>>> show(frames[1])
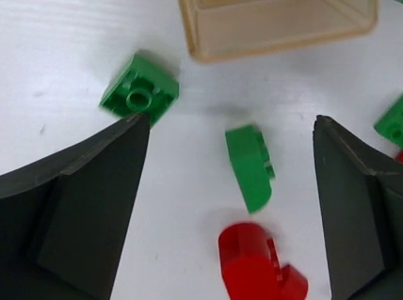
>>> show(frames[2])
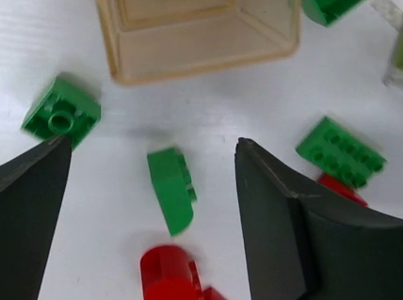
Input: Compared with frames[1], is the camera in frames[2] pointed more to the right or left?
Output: right
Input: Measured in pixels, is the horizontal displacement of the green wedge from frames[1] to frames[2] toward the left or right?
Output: left
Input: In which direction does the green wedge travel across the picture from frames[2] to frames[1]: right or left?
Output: right
